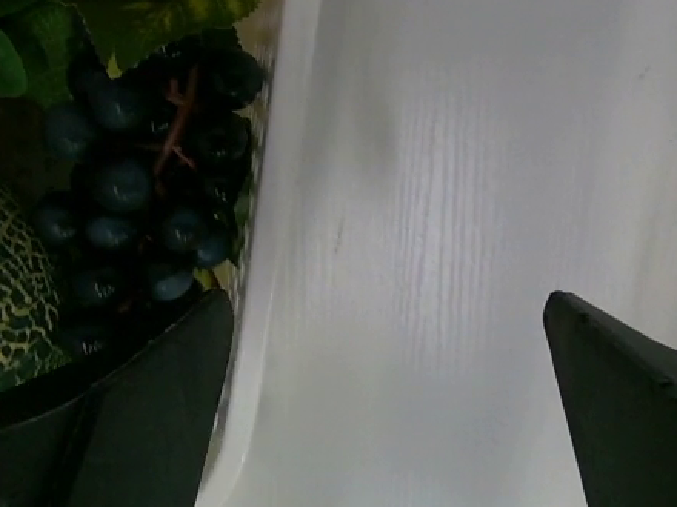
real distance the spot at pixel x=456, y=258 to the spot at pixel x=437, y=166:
4.5 centimetres
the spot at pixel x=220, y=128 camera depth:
18.4 centimetres
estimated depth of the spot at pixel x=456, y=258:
27.7 centimetres
